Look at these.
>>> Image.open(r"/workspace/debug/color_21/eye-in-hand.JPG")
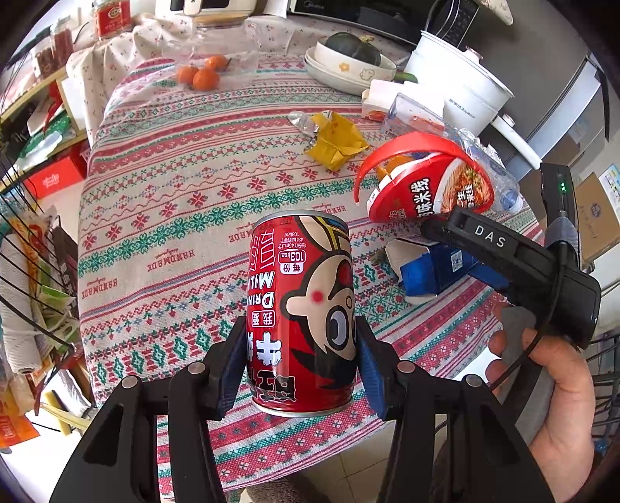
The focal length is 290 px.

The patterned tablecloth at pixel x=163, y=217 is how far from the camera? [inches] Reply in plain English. The patterned tablecloth at pixel x=163, y=217 sits 7.0 inches from the camera.
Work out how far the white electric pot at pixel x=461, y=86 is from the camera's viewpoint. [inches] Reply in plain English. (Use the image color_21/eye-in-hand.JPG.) Relative to the camera, the white electric pot at pixel x=461, y=86 sits at a depth of 10.4 inches.
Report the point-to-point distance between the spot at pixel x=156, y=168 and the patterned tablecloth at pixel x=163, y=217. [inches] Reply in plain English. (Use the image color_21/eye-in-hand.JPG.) In the real scene, the spot at pixel x=156, y=168 and the patterned tablecloth at pixel x=163, y=217 are separated by 2.7 inches, point to point.
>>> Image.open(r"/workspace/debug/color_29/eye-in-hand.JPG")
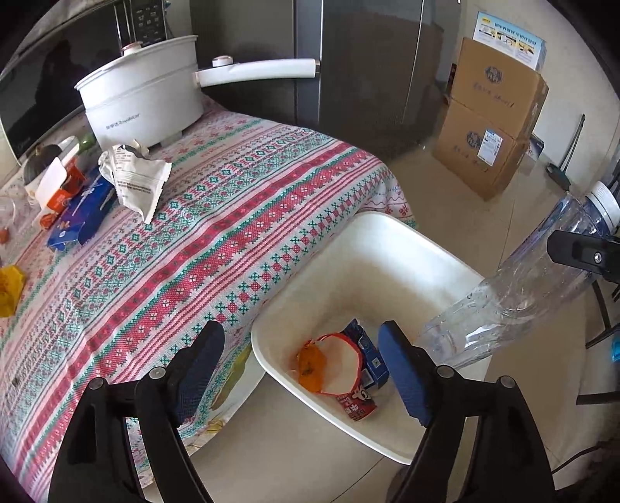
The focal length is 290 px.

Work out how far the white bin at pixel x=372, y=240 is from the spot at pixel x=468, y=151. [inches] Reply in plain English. The real-world distance between the white bin at pixel x=372, y=240 and the spot at pixel x=468, y=151 is approximately 31.7 inches.
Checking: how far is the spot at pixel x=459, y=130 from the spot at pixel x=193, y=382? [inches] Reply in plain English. The spot at pixel x=459, y=130 and the spot at pixel x=193, y=382 are 41.9 inches apart.
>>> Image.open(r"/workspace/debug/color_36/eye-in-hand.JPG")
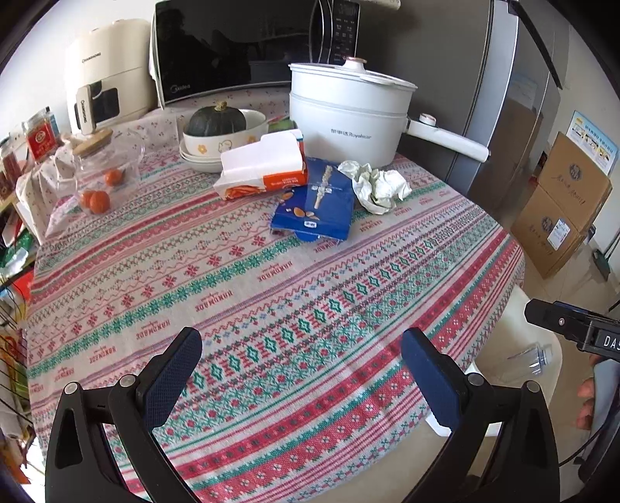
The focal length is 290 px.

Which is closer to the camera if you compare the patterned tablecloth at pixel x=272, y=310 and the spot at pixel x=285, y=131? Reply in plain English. Between the patterned tablecloth at pixel x=272, y=310 and the spot at pixel x=285, y=131, the one more in the foreground is the patterned tablecloth at pixel x=272, y=310.
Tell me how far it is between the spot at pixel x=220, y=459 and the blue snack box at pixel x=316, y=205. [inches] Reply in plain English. distance from the spot at pixel x=220, y=459 to the blue snack box at pixel x=316, y=205 is roughly 11.1 inches
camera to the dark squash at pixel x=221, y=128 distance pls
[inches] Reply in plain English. Relative to the camera, the dark squash at pixel x=221, y=128 sits at a depth of 12.2 inches.
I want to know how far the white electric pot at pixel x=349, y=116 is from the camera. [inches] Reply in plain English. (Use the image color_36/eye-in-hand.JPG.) The range from the camera to the white electric pot at pixel x=349, y=116 is 12.2 inches.
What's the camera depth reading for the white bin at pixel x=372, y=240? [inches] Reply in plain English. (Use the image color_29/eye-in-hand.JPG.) Looking through the camera, the white bin at pixel x=372, y=240 is about 12.0 inches away.
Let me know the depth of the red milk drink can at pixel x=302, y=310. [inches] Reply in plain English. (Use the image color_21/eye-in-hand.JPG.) The estimated depth of the red milk drink can at pixel x=302, y=310 from the camera is 3.3 inches.
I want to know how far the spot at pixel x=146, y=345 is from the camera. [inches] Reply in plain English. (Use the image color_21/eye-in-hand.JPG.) Measured from the camera, the spot at pixel x=146, y=345 is 5.3 inches away.
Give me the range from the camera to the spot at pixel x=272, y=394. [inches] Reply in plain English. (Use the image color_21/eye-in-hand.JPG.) The camera sees the spot at pixel x=272, y=394 at a depth of 3.0 inches.
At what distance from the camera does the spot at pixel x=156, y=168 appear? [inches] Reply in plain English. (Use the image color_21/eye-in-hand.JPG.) Measured from the camera, the spot at pixel x=156, y=168 is 7.8 inches away.
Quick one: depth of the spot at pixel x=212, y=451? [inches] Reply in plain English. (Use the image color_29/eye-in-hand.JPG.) Looking through the camera, the spot at pixel x=212, y=451 is about 12.4 inches away.
